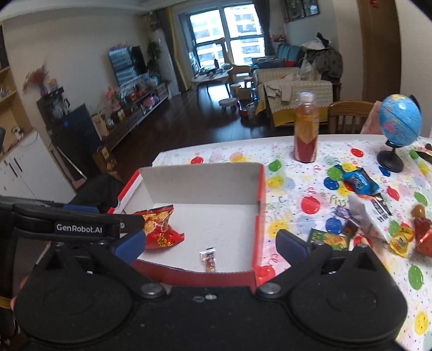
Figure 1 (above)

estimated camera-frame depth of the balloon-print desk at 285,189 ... 0.4m
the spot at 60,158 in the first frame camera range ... 1.9m
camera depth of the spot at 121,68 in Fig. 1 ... 2.9m
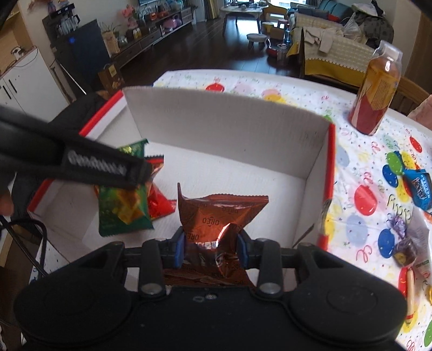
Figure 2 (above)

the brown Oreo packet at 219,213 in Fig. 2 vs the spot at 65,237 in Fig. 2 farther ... the spot at 65,237 in Fig. 2
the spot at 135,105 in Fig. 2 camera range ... 0.3m
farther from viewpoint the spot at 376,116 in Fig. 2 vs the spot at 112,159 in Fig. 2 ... the spot at 376,116 in Fig. 2
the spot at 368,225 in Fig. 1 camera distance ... 0.3m
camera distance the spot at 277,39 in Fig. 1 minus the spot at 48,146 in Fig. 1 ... 1.7m
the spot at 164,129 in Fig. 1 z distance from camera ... 2.9m
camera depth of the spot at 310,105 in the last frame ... 0.3m
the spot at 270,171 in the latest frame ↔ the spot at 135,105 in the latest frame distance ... 0.2m
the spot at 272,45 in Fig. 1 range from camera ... 3.6m
